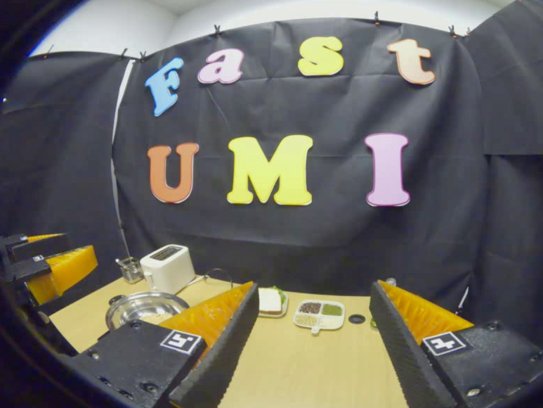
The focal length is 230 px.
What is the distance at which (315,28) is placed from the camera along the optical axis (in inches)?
29.98

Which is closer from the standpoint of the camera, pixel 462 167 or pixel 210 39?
pixel 462 167

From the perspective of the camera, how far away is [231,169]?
961 millimetres

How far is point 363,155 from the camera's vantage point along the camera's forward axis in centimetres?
79.5

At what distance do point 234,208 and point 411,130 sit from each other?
815 millimetres

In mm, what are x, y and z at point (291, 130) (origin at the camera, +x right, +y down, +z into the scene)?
(75, -339, 881)

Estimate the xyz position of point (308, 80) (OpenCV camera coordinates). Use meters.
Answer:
(0.134, -0.596, 0.826)

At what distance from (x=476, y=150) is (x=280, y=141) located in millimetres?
839

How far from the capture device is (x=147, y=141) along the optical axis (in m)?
1.068

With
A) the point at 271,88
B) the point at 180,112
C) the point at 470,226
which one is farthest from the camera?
the point at 180,112

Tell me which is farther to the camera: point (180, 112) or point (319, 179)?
point (180, 112)

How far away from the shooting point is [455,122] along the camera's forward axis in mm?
636

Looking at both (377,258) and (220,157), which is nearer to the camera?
(377,258)

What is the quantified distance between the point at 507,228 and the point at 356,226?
0.617 meters

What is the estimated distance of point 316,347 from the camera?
1.663ft

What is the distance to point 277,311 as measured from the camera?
2.193ft

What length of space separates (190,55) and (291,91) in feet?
2.315

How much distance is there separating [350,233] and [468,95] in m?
0.885

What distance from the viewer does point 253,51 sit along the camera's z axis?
87.0cm

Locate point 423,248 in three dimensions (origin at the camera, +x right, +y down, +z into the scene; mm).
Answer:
(605, 213, 749)

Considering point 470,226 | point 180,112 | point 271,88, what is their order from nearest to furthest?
point 470,226, point 271,88, point 180,112

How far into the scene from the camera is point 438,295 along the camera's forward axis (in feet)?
2.415

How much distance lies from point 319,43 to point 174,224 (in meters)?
1.203
